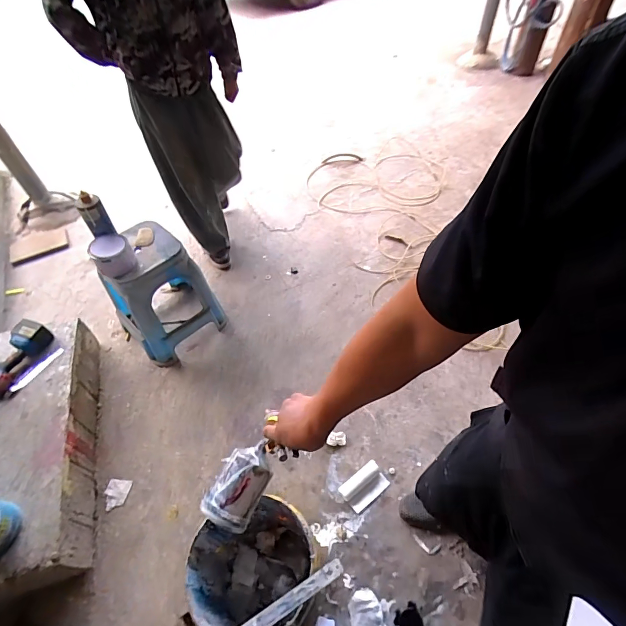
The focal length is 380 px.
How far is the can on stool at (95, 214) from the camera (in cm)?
139.6
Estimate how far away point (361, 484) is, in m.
1.306
